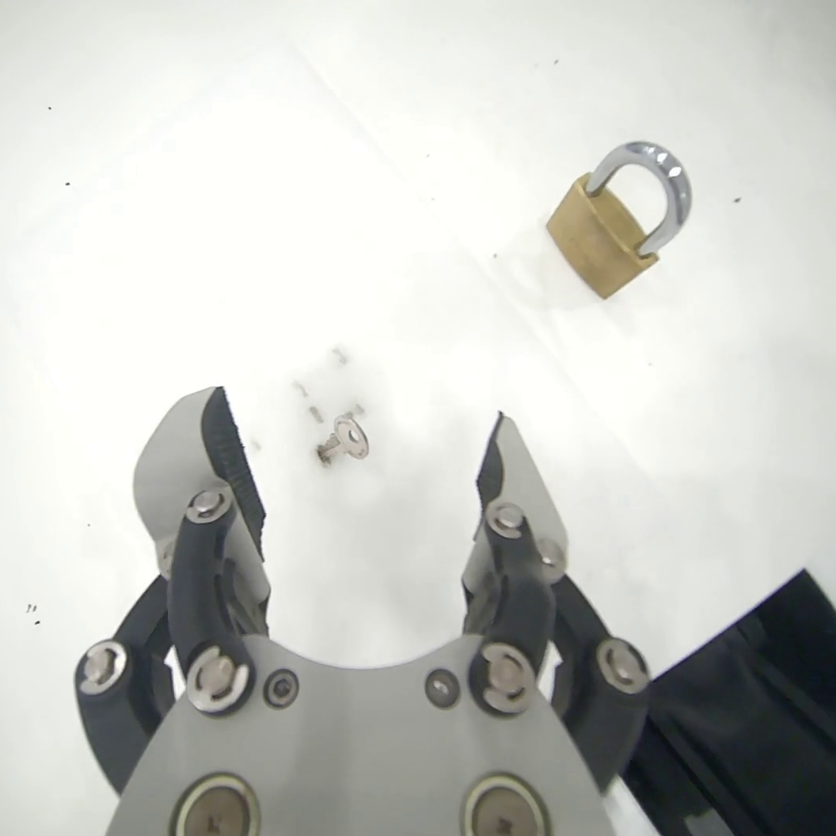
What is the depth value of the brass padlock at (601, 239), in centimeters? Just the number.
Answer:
14.9
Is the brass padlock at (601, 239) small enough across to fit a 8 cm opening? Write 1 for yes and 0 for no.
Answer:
1
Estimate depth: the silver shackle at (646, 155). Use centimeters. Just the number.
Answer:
11.3
